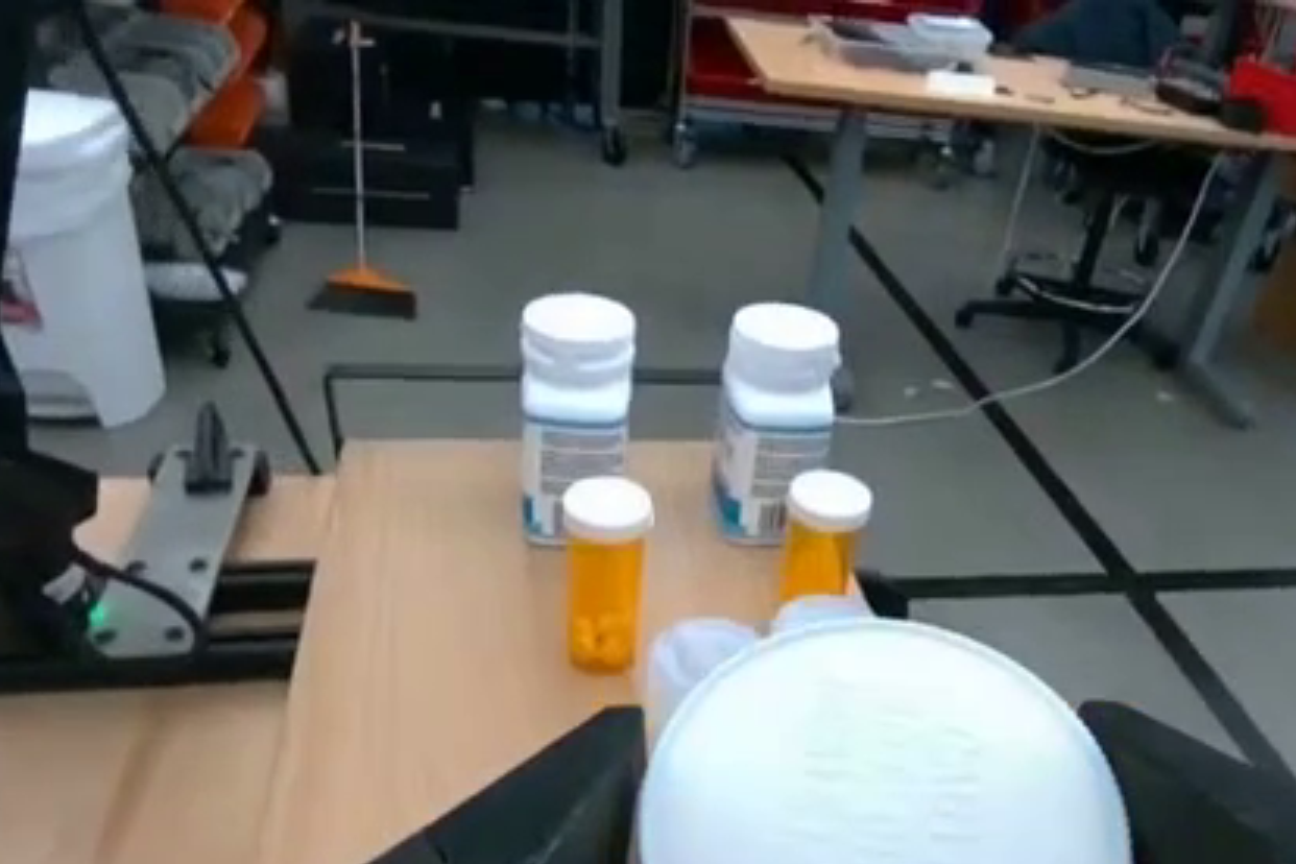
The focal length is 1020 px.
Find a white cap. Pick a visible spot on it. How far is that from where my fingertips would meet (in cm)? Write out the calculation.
Where the fingertips would meet: pixel (856, 742), depth ≈ 10.9 cm
White cap: pixel (884, 828), depth ≈ 9.0 cm
Ahead = object depth - fingertip depth = 9.0 - 10.9 = -1.9 cm
Right of the fingertips ≈ 0.1 cm
Down from the fingertips ≈ 0.5 cm
Distance = √(ahead² + right² + down²) = √((-1.9)² + 0.1² + 0.5²) = 2.0 cm
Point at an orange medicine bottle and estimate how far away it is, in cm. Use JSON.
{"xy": [605, 502], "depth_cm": 29.8}
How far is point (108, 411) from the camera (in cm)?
210.0
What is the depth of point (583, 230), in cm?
339.6
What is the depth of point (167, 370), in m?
2.304
